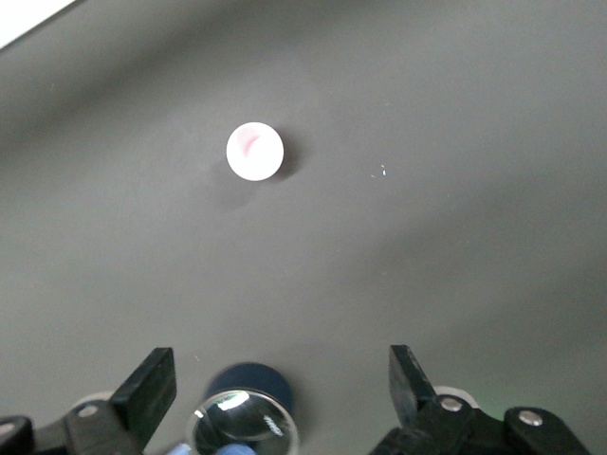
<question>Checking: how far is the spot at (499, 433) from my camera right now?
(A) 9.9 cm (B) 21.2 cm</question>
<answer>(A)</answer>
<question>Checking: how far is the spot at (382, 410) from my camera right now?
(A) 240.7 cm (B) 102.2 cm (C) 156.9 cm (D) 66.6 cm</question>
<answer>(D)</answer>
<question>Checking: how far is the spot at (500, 368) from my camera right now?
(A) 101.0 cm (B) 65.4 cm (C) 42.3 cm</question>
<answer>(B)</answer>
<question>Checking: how far is the spot at (181, 105) from my camera right now?
(A) 56.0 cm (B) 99.0 cm</question>
<answer>(A)</answer>
<question>Checking: how far is the spot at (385, 235) from my camera right now?
(A) 131.0 cm (B) 12.9 cm (C) 60.4 cm (D) 27.9 cm</question>
<answer>(C)</answer>
<question>Checking: how far is the spot at (70, 211) from my camera right now?
(A) 27.7 cm (B) 58.7 cm</question>
<answer>(B)</answer>
<question>Find the real distance, not the image one, between the spot at (500, 368) and the spot at (499, 433).
(A) 136.0 cm (B) 65.6 cm (C) 94.5 cm (D) 195.9 cm</question>
<answer>(B)</answer>
<question>Find the distance between the spot at (508, 426) and the camera.
(A) 3.9 cm (B) 9.6 cm (C) 15.2 cm (D) 6.1 cm</question>
<answer>(B)</answer>
